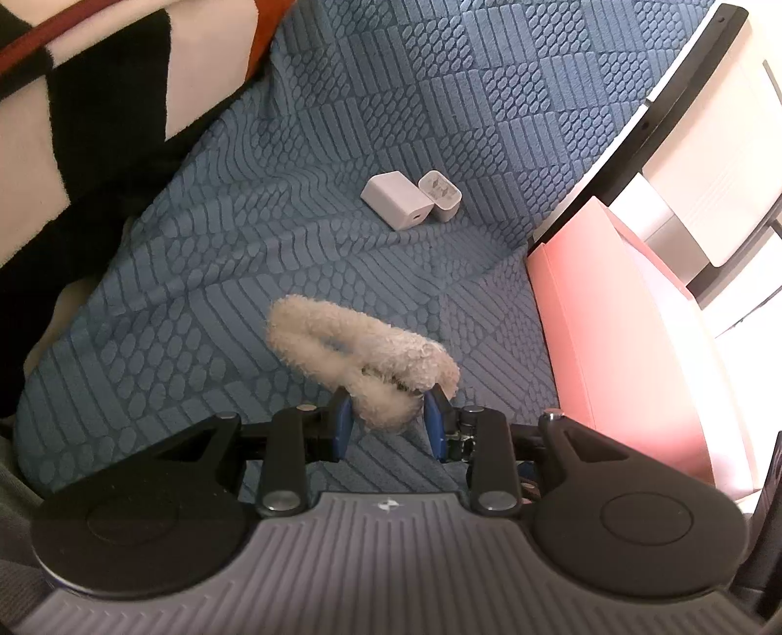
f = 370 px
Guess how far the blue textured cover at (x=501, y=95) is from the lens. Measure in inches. 12.8 in
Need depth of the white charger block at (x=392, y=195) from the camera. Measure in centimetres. 34.3 cm
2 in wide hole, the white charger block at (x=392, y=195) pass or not no
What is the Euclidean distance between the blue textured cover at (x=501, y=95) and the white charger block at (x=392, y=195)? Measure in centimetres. 15.7 cm
